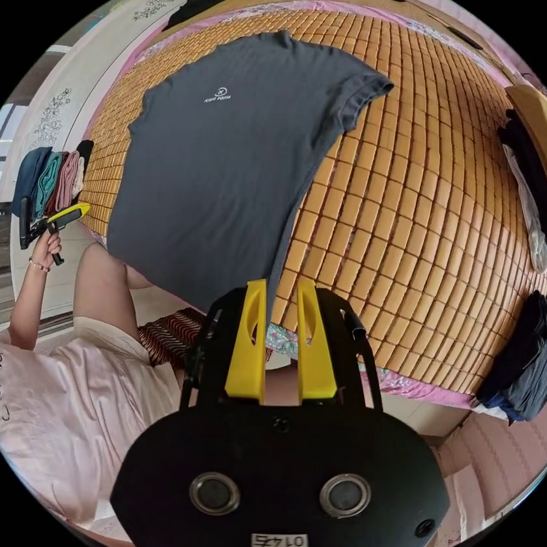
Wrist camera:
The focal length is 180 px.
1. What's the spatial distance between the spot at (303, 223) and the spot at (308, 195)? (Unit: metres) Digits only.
0.035
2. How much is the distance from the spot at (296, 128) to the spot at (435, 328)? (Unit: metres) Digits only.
0.315
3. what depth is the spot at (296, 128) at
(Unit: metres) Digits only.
0.193
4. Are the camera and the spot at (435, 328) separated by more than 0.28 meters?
no
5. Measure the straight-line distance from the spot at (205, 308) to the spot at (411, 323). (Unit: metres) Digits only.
0.290
